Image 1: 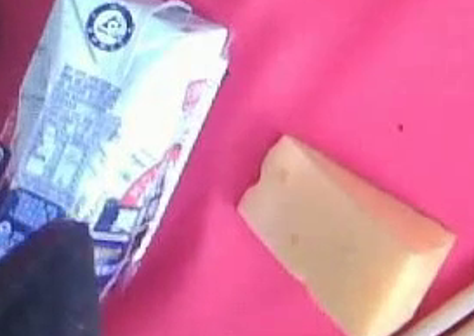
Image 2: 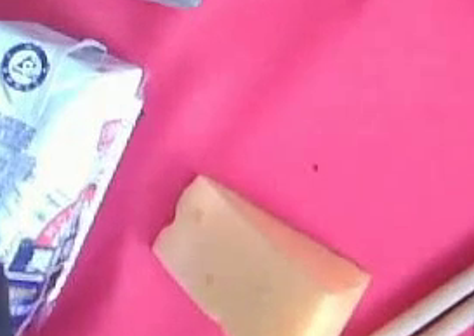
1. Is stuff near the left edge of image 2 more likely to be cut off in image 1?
no
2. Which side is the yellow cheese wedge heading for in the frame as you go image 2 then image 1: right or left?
right
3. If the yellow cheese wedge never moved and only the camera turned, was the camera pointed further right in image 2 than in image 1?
yes
